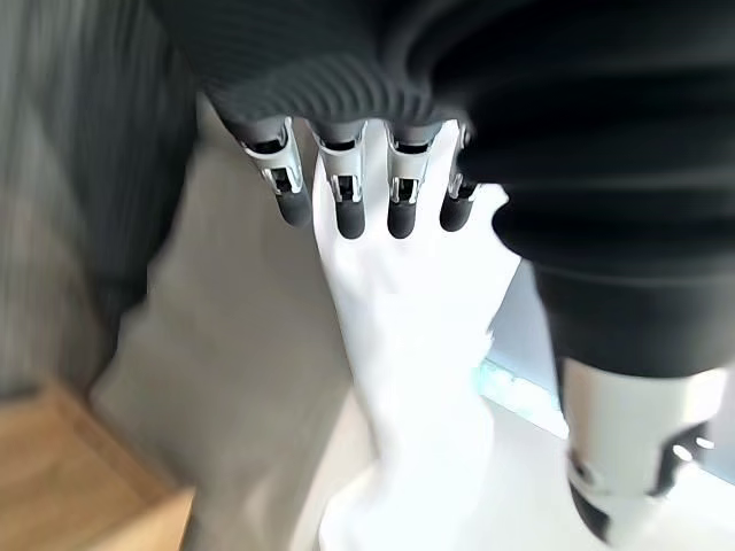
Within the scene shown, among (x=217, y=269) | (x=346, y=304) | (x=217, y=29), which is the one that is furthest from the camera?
(x=217, y=269)

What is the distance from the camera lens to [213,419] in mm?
591

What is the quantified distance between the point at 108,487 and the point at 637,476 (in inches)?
24.81

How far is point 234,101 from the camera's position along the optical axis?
0.262 feet

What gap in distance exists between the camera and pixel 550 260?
72mm

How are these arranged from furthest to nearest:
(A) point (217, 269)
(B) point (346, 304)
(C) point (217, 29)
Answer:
1. (A) point (217, 269)
2. (B) point (346, 304)
3. (C) point (217, 29)

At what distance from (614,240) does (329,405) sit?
0.493 metres

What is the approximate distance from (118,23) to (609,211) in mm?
750

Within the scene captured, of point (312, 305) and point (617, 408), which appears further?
point (312, 305)

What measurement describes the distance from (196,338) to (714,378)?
0.619m

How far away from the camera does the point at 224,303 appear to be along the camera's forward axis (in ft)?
1.784

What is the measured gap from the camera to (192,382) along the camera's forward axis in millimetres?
595

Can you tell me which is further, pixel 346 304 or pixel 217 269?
pixel 217 269

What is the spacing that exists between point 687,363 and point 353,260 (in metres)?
0.345

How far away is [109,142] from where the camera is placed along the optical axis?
1.967ft

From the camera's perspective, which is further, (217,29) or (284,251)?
(284,251)

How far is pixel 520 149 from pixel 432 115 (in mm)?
25

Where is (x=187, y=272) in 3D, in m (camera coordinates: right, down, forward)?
(-0.293, -0.037, 0.560)

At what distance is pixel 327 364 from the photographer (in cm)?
49.9

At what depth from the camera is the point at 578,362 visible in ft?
0.262

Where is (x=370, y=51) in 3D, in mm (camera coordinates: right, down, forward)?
(-1, -44, 64)

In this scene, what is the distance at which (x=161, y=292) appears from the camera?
0.587 meters

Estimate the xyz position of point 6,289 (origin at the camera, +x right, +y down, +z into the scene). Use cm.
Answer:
(-60.8, -1.1, 58.5)
